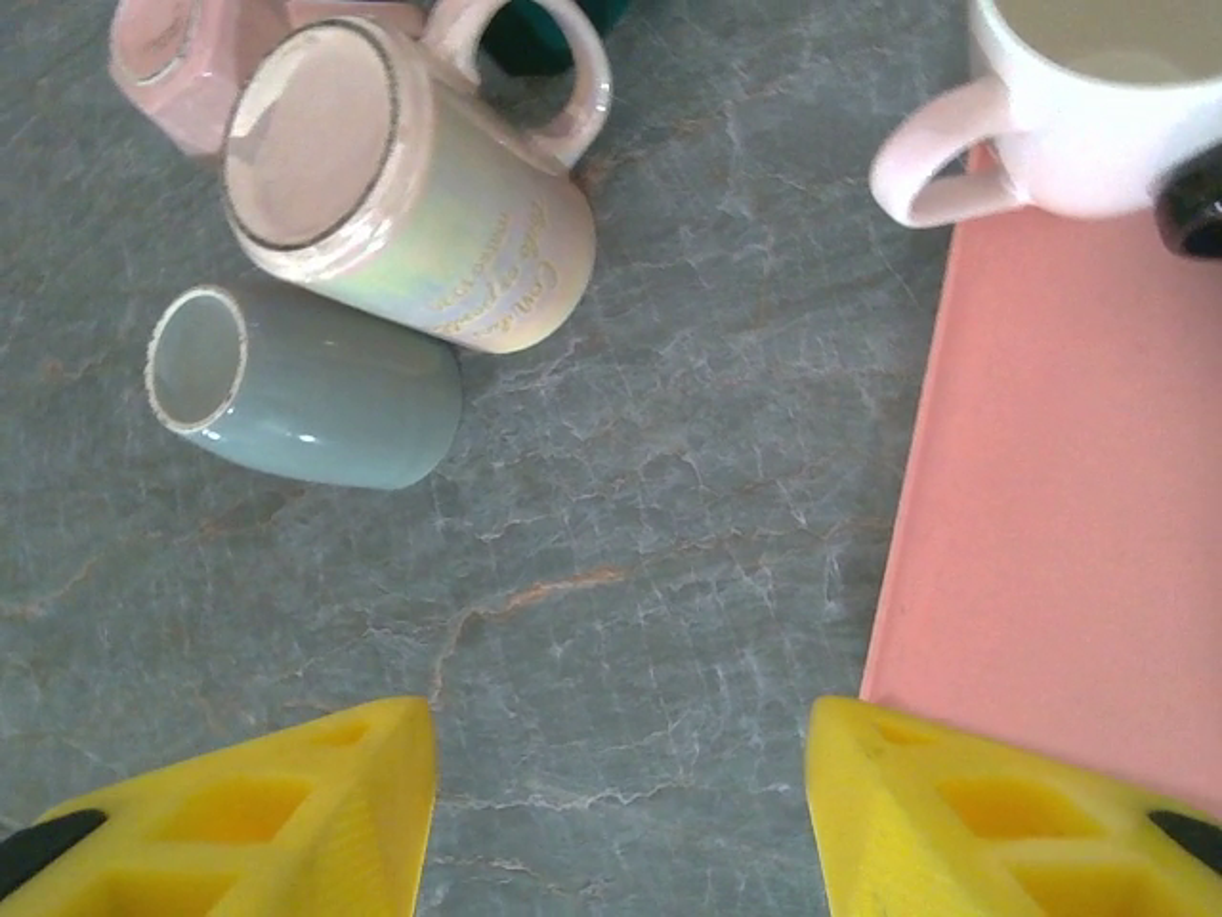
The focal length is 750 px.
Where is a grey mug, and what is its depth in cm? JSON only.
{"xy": [281, 381], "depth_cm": 26.1}
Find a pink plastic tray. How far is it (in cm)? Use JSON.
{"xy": [1051, 621], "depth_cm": 23.3}
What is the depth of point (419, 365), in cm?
31.5
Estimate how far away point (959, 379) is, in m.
0.249
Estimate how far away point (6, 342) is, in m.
0.486
